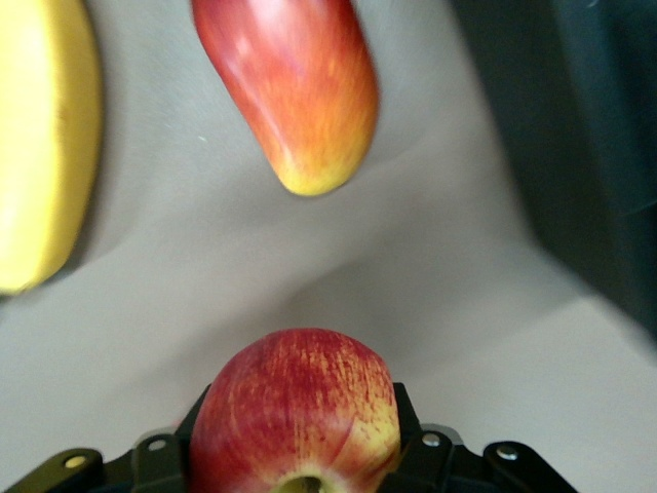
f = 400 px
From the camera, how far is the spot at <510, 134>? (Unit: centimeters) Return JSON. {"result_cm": 19.9}
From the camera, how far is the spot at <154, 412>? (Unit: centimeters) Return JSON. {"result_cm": 25.9}
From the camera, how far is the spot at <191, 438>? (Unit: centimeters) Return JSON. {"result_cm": 11.5}
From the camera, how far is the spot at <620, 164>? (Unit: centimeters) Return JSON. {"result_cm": 13.2}
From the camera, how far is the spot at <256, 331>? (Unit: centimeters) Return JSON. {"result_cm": 24.3}
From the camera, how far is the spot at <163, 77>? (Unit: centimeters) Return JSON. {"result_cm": 19.4}
